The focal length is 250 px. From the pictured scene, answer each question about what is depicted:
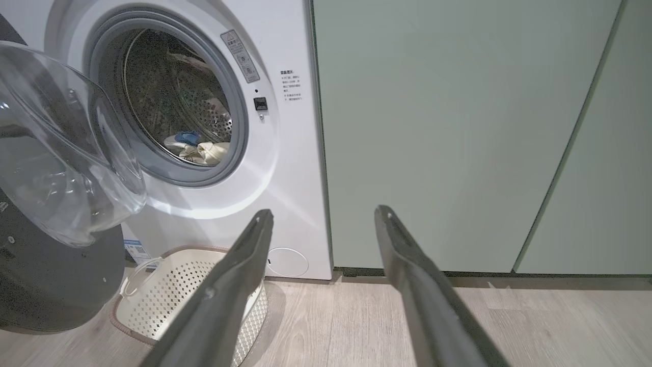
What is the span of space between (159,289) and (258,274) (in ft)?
2.258

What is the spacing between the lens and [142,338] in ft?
1.490

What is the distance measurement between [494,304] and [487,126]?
0.476 metres

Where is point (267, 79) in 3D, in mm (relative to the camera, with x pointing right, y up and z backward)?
(-97, 177, -422)

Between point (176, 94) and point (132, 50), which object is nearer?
point (132, 50)

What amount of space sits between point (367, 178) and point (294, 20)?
11.49 inches

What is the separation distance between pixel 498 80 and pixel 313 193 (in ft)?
1.218

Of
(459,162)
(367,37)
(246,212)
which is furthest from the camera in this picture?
(246,212)

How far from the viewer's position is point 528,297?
0.620m

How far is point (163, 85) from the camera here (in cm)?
57.9

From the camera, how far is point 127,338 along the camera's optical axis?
0.595 meters

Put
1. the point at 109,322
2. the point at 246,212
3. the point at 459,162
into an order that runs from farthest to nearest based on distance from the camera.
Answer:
the point at 109,322 → the point at 246,212 → the point at 459,162

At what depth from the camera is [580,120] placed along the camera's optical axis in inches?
15.43

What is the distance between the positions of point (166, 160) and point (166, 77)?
0.195 meters

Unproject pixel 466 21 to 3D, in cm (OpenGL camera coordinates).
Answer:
(19.9, 22.7, -34.0)

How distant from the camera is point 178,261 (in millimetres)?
640

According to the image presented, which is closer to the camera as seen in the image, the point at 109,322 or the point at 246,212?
the point at 246,212

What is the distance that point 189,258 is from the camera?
2.125ft

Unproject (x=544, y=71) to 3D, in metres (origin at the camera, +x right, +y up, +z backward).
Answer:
(0.333, 0.169, -0.361)

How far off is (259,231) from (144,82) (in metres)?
0.662

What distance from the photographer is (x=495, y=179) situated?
0.460 m

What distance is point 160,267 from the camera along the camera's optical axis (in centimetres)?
60.9
